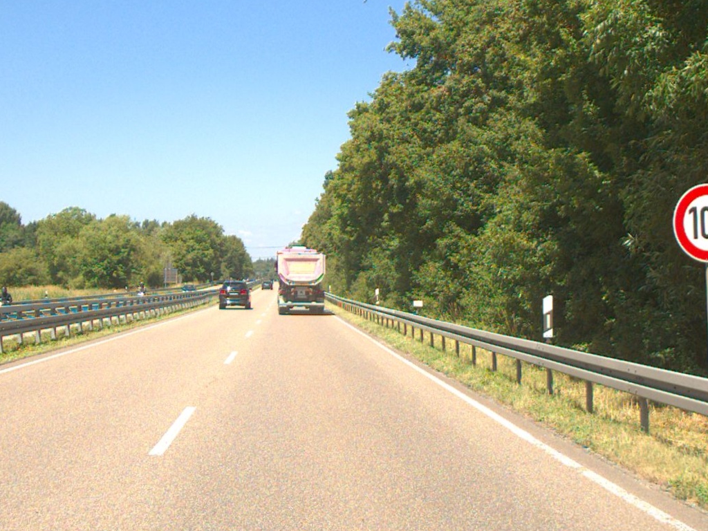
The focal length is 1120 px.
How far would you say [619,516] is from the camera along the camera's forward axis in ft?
25.0

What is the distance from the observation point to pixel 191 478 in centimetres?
878

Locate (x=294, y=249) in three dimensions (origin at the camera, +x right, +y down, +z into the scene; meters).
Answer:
(-3.57, -0.95, 67.31)

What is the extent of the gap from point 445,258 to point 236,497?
31.0 metres

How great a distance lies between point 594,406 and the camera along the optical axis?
13.4 meters

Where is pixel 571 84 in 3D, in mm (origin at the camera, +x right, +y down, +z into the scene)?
(3482, -2770, 18113)

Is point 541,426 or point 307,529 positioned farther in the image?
point 541,426

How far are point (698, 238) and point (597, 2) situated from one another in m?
3.33

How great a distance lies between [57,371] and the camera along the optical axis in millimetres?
18912

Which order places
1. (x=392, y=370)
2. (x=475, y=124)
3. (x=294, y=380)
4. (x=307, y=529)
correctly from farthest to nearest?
(x=475, y=124), (x=392, y=370), (x=294, y=380), (x=307, y=529)

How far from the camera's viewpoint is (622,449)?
10.2 metres

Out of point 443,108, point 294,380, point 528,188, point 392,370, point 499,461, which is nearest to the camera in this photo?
point 499,461

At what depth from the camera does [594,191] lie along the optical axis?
59.3 ft

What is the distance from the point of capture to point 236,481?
856 cm

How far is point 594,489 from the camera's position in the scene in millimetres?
8575

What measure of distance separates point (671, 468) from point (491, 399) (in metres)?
6.24

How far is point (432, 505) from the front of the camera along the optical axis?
7.82m

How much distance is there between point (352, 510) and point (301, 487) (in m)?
0.99

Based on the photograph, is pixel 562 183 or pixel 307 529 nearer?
pixel 307 529

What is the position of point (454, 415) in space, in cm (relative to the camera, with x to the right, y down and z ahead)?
(120, 171, 1339)

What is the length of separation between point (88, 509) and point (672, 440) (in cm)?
596

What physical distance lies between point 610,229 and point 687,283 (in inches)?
175

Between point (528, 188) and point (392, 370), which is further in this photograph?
point (528, 188)
